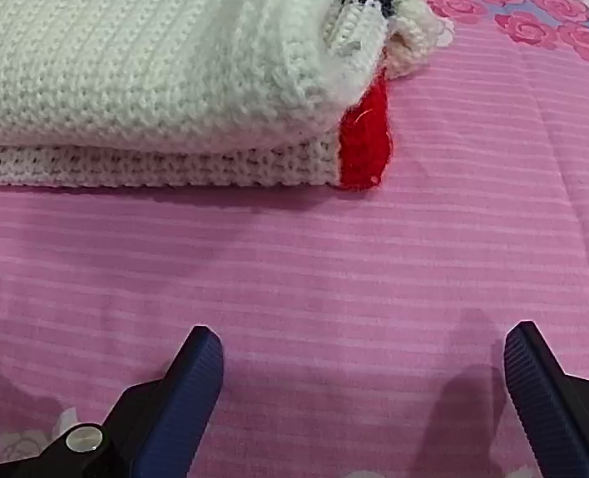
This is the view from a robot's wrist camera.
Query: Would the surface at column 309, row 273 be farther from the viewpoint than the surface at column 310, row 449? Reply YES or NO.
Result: YES
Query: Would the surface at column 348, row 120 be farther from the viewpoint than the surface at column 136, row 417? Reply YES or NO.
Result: YES
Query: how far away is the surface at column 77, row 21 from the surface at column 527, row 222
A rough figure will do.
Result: about 0.15 m
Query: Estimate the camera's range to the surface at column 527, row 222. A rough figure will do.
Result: about 0.14 m
